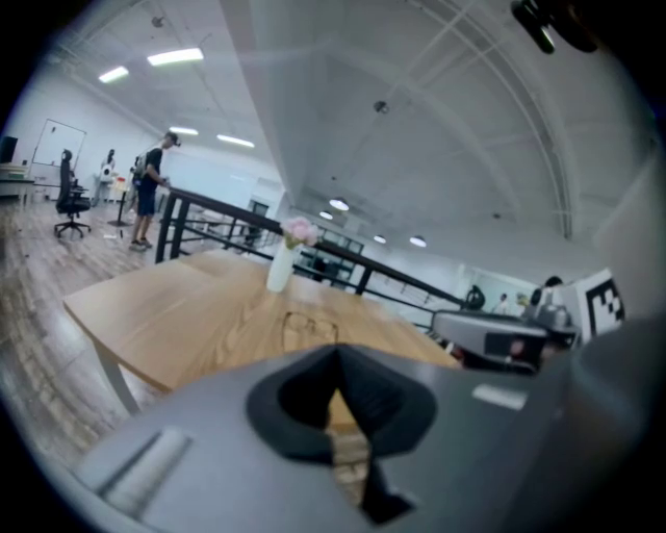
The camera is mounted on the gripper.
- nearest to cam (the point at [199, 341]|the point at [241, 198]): The point at [199, 341].
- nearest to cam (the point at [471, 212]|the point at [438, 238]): The point at [471, 212].
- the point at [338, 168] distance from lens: 3.96 m.
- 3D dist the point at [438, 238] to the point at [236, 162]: 7.37 m.
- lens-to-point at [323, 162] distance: 3.91 m.
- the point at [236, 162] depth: 3.79 m.
